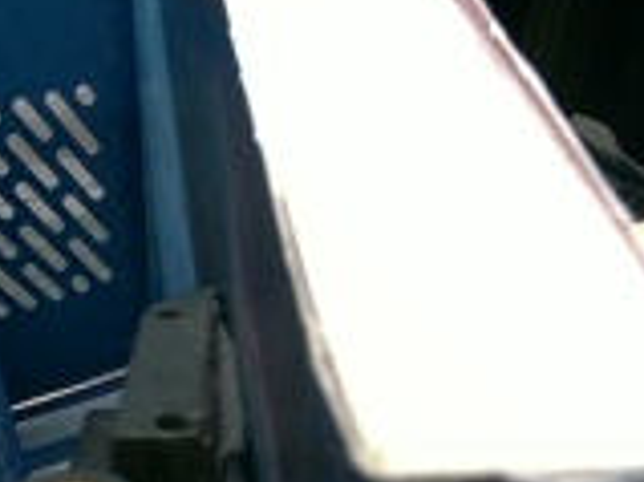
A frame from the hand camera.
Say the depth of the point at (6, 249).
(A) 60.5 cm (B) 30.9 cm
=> (B)
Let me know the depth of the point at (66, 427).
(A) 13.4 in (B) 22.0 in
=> (A)
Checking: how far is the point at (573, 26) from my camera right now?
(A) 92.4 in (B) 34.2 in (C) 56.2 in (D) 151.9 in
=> (C)
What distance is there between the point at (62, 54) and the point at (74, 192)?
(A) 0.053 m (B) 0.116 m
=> (A)
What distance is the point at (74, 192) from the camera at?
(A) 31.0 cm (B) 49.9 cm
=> (A)
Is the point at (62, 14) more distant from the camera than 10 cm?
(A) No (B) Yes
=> (B)
